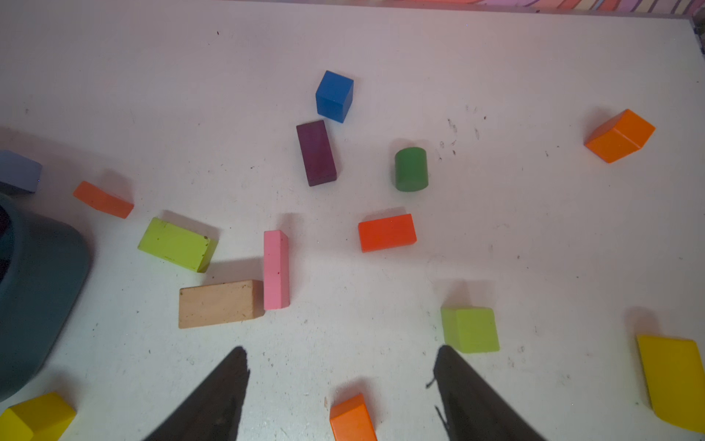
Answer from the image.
[request] How wide should I open the fingers to get around the green cylinder at pixel (411, 169) in cm? Number only.
[reply] 3
[request] Please report the distance between the lens and the blue cube at pixel (334, 96). [cm] Number only.
[reply] 25
